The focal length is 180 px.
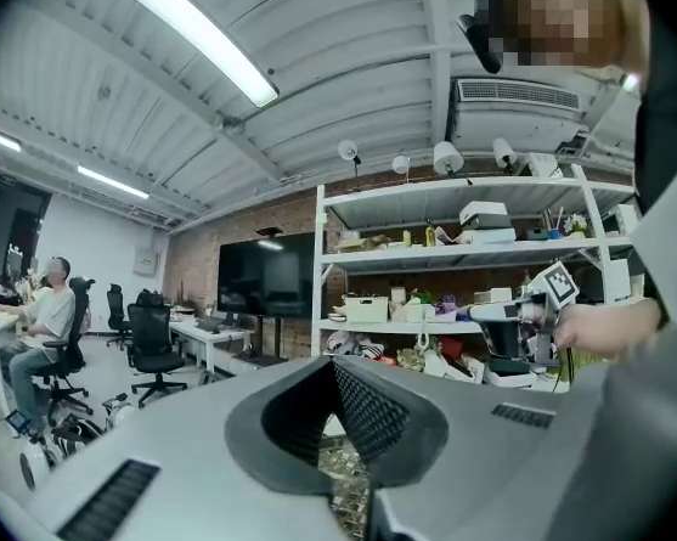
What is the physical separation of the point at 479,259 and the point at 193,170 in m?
3.578

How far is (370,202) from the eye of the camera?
1.249 metres

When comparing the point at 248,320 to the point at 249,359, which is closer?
the point at 249,359

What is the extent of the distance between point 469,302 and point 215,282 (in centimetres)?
326.0

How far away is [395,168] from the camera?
4.097 ft

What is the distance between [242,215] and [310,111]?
1815 millimetres

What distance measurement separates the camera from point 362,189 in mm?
1920

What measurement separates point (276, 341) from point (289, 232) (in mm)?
1257

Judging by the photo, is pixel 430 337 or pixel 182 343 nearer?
pixel 430 337

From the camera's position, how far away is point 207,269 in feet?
8.829

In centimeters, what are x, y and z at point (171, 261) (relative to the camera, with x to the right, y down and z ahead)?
(-377.4, -17.3, 329.1)

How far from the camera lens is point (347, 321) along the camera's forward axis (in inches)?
41.77

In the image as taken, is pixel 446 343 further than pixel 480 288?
No

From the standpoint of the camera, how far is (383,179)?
1864 millimetres

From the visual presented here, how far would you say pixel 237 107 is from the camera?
126.4 centimetres

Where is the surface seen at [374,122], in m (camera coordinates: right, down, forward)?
(0.383, -1.524, 1.555)

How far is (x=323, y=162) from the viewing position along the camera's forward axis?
2.202m

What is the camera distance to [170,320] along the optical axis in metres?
1.830

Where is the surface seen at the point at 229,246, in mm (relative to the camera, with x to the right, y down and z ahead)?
(-1139, -250, 1729)

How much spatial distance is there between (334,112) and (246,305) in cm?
205.6

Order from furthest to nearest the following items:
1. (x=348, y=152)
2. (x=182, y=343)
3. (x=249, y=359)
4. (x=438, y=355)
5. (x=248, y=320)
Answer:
(x=248, y=320) → (x=182, y=343) → (x=249, y=359) → (x=348, y=152) → (x=438, y=355)

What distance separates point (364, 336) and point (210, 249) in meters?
2.876

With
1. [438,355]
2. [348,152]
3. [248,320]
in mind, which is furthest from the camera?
[248,320]
